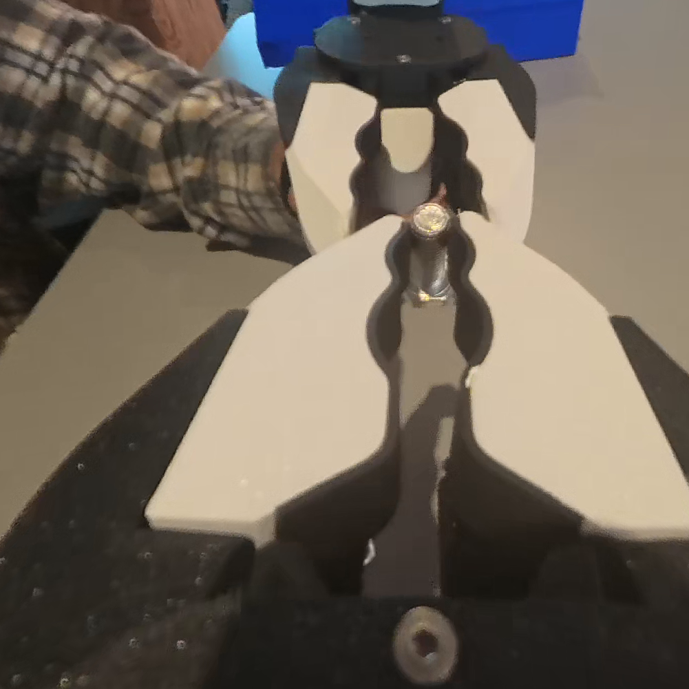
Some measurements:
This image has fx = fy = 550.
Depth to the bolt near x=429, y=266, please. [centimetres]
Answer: 13.3
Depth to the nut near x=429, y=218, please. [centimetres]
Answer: 12.3
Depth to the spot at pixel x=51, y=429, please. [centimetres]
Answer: 31.4
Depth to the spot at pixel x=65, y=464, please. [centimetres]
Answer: 7.8
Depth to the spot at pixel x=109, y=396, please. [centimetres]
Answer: 31.9
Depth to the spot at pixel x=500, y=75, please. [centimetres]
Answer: 20.0
